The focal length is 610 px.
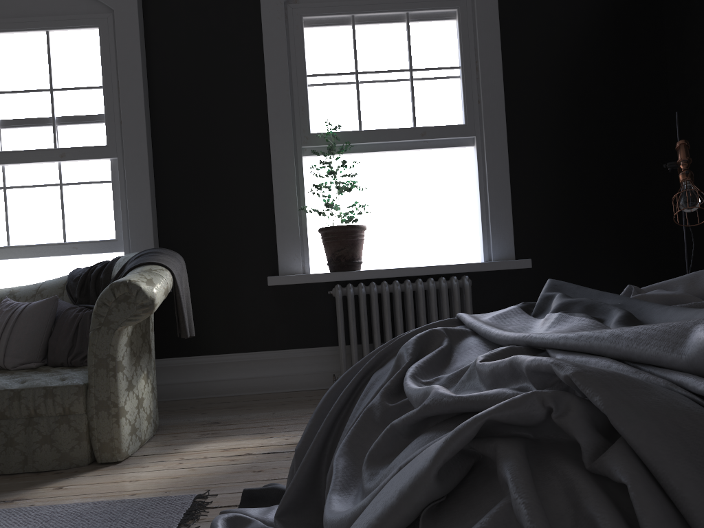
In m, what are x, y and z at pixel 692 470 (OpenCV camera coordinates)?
(0.41, 0.23, 0.73)

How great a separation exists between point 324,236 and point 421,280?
801 mm

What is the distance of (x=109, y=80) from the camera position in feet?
15.3

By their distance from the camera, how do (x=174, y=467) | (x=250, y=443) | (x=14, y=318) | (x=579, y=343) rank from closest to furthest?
1. (x=579, y=343)
2. (x=174, y=467)
3. (x=250, y=443)
4. (x=14, y=318)

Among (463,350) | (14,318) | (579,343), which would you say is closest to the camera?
(579,343)

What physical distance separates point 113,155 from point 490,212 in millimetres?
2939

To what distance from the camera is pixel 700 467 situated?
737 millimetres

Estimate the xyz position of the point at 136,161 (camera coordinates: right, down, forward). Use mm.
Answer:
(-1641, -870, 4642)

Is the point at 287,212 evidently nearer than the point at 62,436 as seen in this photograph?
No

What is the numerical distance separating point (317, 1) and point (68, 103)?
207cm

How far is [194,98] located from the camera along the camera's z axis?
4798 millimetres

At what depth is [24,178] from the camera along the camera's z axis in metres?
4.72

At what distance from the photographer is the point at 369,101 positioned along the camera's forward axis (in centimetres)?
477

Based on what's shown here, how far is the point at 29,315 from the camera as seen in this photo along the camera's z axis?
371cm

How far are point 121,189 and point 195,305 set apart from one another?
1.05m

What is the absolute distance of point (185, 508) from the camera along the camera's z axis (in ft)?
7.93

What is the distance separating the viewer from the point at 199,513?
93.1 inches

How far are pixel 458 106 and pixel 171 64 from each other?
2.28m

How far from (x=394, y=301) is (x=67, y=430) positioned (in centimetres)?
238

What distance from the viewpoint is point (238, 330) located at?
4812 mm

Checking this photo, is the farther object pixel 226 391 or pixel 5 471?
pixel 226 391

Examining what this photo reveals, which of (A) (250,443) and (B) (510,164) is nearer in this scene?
(A) (250,443)

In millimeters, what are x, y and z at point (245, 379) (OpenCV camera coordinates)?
(-833, 813, 4782)
